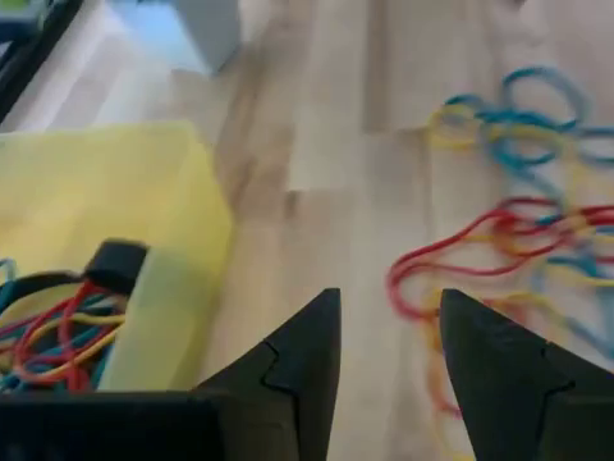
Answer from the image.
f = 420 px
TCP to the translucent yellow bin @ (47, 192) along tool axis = 162 mm
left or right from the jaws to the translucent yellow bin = left
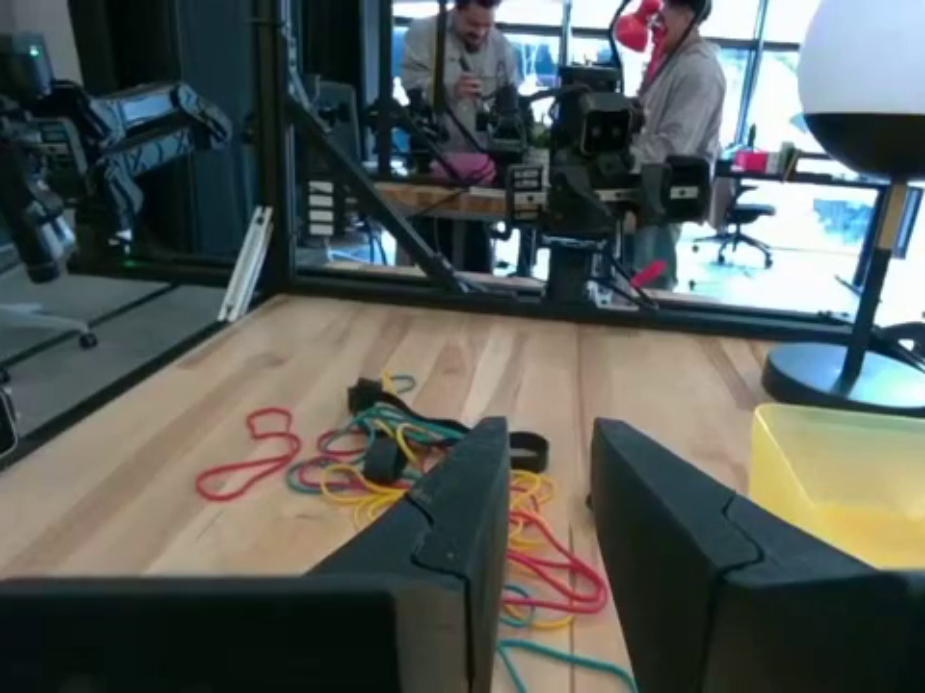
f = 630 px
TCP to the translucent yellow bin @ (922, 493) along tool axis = 268 mm
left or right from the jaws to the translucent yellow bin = right
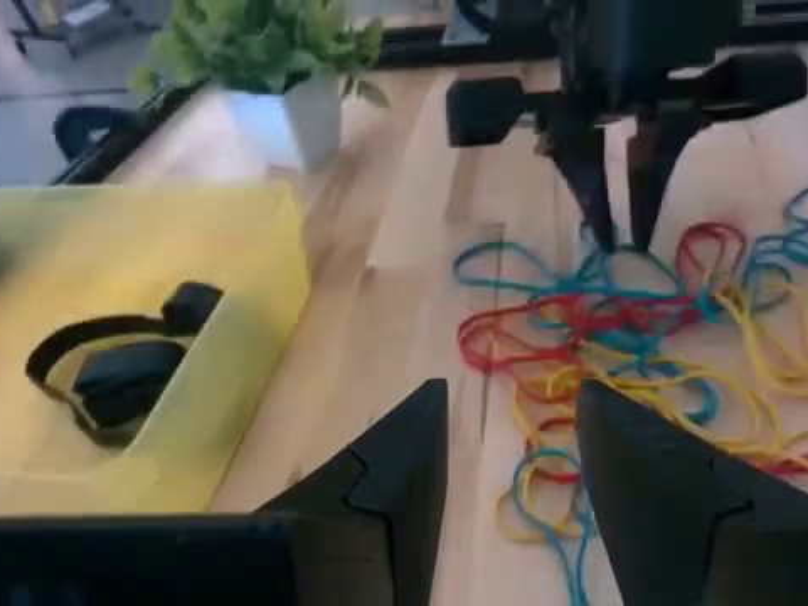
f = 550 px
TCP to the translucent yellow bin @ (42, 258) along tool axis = 264 mm
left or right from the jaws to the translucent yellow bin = left
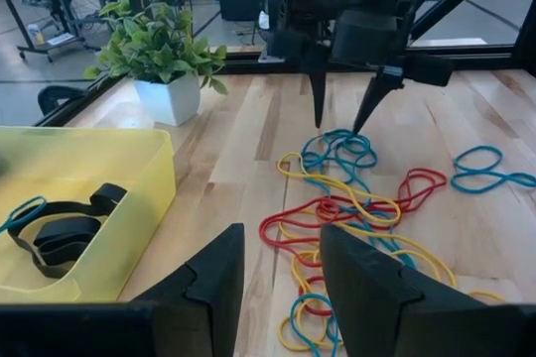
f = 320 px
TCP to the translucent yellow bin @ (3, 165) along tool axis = 271 mm
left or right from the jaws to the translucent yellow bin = left
